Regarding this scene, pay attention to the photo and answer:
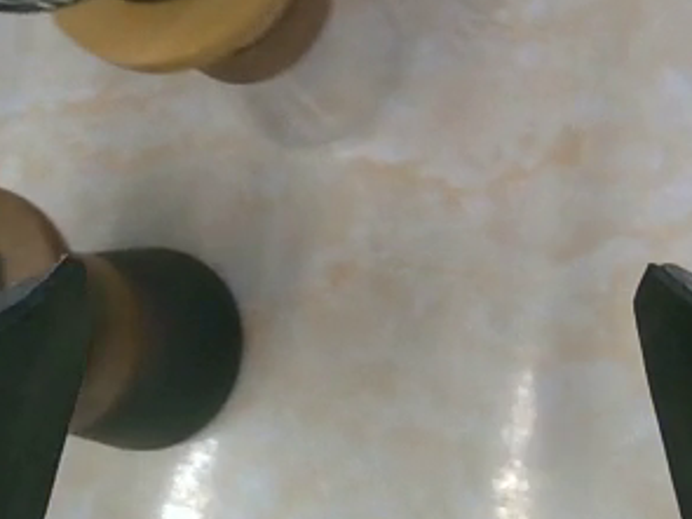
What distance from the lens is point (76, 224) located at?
46.3 cm

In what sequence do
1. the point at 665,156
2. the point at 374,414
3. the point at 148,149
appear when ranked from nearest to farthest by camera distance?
the point at 665,156 < the point at 374,414 < the point at 148,149

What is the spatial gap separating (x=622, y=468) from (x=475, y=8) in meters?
0.21

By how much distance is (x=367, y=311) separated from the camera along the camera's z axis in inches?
15.97

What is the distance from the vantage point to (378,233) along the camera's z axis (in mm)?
408

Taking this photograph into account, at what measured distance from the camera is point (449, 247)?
39.7cm

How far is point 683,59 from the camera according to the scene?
37.3 cm

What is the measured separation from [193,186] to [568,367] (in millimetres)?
194

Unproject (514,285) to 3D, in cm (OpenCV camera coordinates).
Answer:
(7.1, 1.0, 38.5)

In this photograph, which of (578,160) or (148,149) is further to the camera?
(148,149)

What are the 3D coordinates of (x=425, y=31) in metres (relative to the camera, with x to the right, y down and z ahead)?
(0.037, -0.105, 0.414)

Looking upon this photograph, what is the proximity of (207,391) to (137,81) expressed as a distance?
16.3 cm

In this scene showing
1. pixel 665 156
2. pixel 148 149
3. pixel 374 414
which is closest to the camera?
pixel 665 156

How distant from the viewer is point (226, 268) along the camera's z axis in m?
0.43

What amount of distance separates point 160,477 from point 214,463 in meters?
0.03

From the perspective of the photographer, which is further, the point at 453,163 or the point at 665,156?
the point at 453,163

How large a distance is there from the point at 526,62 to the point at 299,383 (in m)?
0.17

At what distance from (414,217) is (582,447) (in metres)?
0.12

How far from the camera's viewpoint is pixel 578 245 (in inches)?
14.88

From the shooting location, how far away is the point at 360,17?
1.398 feet

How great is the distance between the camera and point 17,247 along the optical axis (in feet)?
0.97

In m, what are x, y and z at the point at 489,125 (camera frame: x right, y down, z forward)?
(0.063, -0.059, 0.398)
